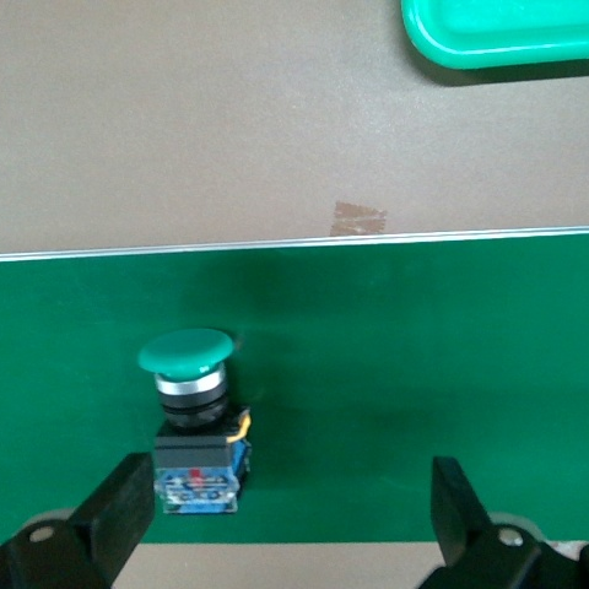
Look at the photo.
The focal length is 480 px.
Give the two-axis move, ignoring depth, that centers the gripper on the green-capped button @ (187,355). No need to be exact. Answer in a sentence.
47 millimeters to the left and 31 millimeters up should do it.
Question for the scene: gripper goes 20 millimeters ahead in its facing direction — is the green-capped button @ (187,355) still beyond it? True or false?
True
